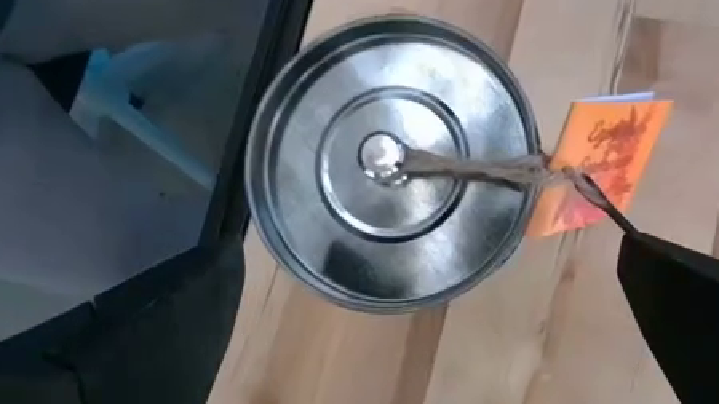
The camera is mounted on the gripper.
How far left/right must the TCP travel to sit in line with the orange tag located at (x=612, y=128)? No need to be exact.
4 cm to the right
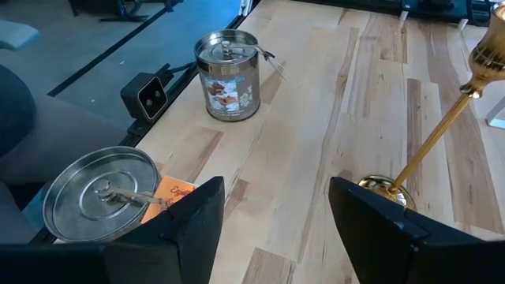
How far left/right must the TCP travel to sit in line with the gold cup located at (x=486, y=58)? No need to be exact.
11 cm to the right
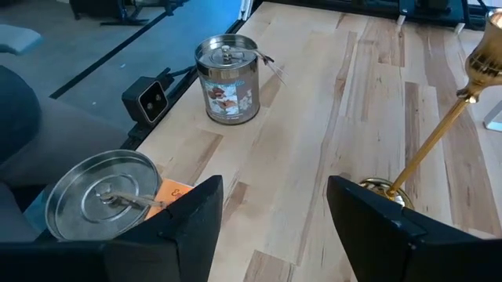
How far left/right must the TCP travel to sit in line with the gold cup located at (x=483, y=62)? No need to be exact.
11 cm to the right
